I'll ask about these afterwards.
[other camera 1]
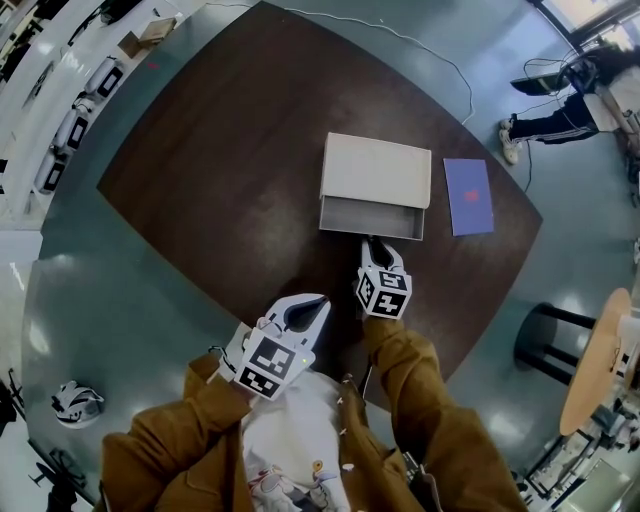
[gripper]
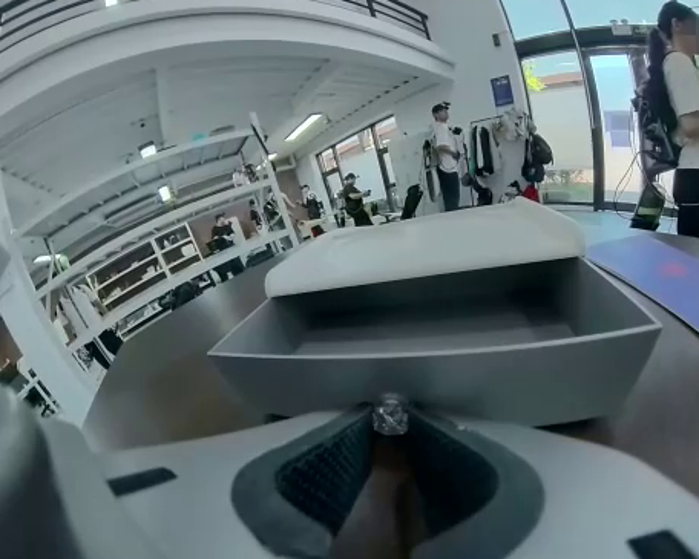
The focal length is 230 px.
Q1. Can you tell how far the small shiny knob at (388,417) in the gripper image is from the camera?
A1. Approx. 0.3 feet

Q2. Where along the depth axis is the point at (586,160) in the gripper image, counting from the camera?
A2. Approx. 6.8 feet

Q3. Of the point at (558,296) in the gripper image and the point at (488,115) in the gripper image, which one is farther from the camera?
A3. The point at (488,115) in the gripper image

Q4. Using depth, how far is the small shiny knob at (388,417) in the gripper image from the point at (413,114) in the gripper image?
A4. Approx. 16.2 feet

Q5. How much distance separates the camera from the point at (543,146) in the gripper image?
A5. Approx. 7.4 feet

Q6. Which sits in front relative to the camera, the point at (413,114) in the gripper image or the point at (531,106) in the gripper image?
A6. The point at (531,106) in the gripper image

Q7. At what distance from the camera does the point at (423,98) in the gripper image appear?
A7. Approx. 11.3 feet

